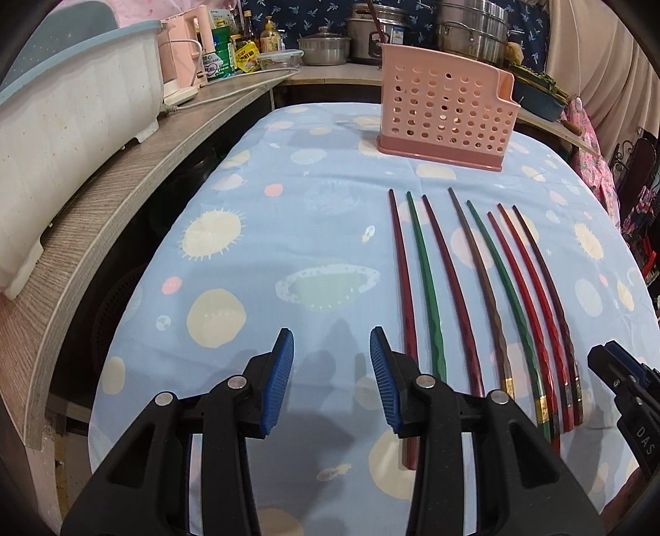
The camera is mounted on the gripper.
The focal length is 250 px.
Measured from the camera, point 545,254 is 0.192m away.
The distance between the lens and point 388,62 is 0.210m.
The estimated depth of point 407,267 from the camera is 0.188m.
The photo places point 353,402 at a depth of 0.133m.
The vector from point 407,267 to point 545,254 has a length of 0.163m.
The camera is separated from point 375,356 by 0.110m.
